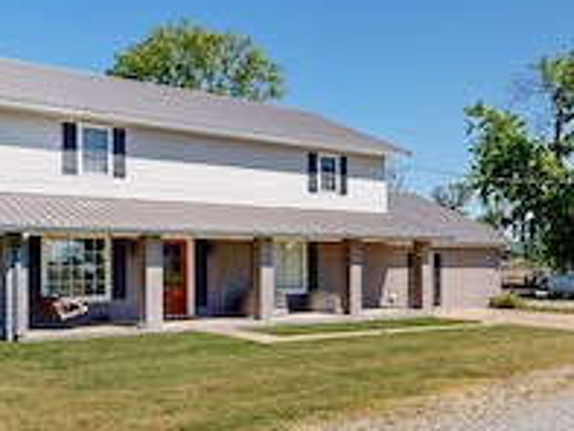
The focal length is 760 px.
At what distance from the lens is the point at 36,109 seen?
59.4 ft

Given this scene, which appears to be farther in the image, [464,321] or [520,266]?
[520,266]

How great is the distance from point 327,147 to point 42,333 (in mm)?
10163

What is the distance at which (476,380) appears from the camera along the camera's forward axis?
36.1 feet

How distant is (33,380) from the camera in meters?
11.1

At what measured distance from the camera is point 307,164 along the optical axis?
2316cm

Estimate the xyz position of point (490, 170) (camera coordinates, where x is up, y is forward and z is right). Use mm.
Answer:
(2241, 38797, 10575)

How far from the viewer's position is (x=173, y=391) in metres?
10.1

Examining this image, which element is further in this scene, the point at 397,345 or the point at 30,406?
the point at 397,345

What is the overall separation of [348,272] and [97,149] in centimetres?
768

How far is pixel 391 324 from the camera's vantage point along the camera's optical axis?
1957 centimetres

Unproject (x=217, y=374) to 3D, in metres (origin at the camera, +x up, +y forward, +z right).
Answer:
(-2.45, 11.55, -1.04)

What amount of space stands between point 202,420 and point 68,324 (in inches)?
426

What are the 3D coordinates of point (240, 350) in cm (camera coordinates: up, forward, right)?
(-258, 1423, -84)

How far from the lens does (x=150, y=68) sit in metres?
44.5

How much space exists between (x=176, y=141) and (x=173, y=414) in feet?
42.2

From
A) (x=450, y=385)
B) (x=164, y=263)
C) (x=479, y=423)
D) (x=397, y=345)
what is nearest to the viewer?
(x=479, y=423)

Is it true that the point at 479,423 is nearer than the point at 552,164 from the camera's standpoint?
Yes

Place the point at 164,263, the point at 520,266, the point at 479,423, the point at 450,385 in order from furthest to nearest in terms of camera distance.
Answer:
the point at 520,266
the point at 164,263
the point at 450,385
the point at 479,423

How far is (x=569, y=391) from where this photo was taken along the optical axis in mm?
10028

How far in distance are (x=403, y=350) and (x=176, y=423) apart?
7.12 m

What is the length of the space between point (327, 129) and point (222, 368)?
573 inches

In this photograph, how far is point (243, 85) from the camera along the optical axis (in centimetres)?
4678
